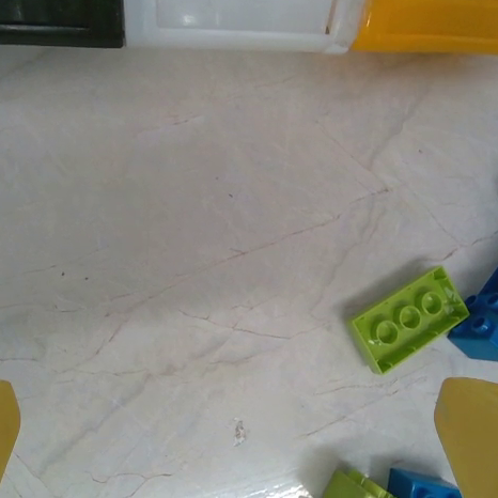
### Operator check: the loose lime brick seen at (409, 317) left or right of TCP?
right

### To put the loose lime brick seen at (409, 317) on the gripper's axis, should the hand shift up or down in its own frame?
down

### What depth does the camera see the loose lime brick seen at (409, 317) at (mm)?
around 226 millimetres

